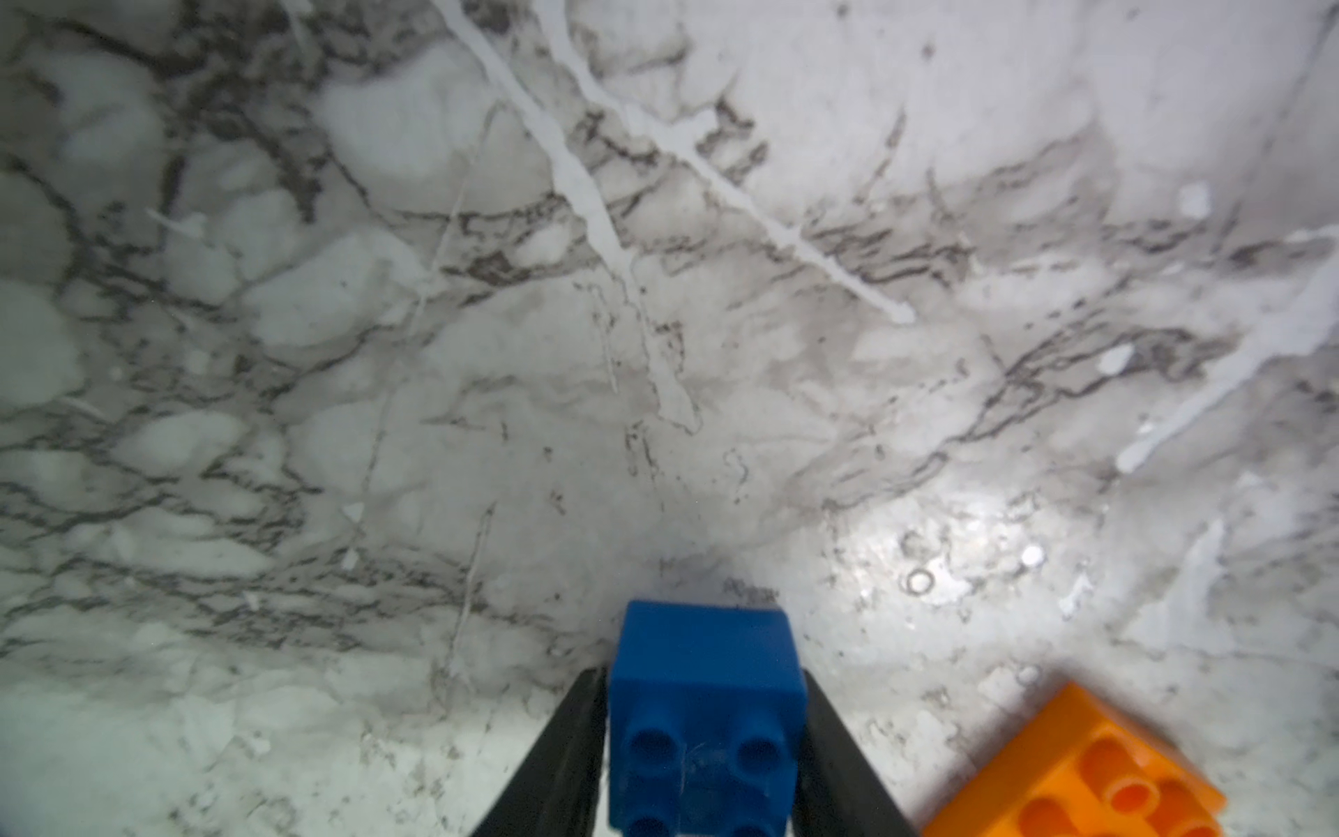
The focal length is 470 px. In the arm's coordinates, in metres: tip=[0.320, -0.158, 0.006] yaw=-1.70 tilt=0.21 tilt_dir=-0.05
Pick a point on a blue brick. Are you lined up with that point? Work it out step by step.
Blue brick: at (707, 725)
Where the gripper would land: (685, 691)
Error right in the image ≈ 0.004 m
Error up in the image ≈ 0.015 m, after correcting for the viewing angle (in raw pixels, the point is below the landing spot)
Image right, in the arm's axes = (cos(yaw), sin(yaw)) = (cos(-1.70), sin(-1.70)) = (-0.129, -0.992)
Image up, in the arm's axes = (-sin(yaw), cos(yaw)) = (0.992, -0.129)
Move = error right · image right + error up · image up = 0.004 · (-0.129, -0.992) + 0.015 · (0.992, -0.129) = (0.014, -0.006) m
New position = tip + move = (0.320, -0.158) + (0.014, -0.006) = (0.334, -0.164) m
Distance to move = √(0.014² + (-0.006)²) = 0.015 m
Lined up (within 0.02 m)? 0.015 < 0.02, so yes
